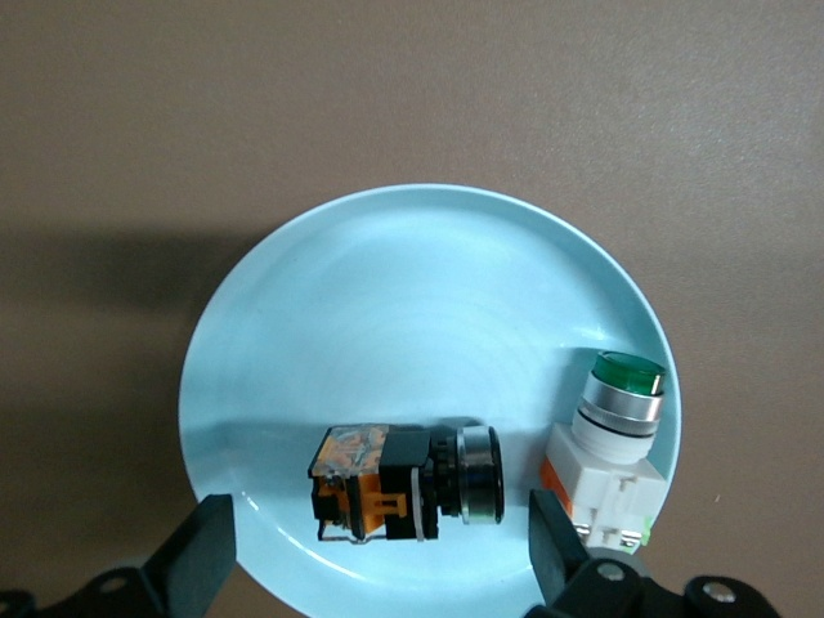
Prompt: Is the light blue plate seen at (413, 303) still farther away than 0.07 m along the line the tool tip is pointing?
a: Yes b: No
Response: b

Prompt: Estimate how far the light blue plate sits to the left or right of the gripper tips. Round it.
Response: right: 0.01 m

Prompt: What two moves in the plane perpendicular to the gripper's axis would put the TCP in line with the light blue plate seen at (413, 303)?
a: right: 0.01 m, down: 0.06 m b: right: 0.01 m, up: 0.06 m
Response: b

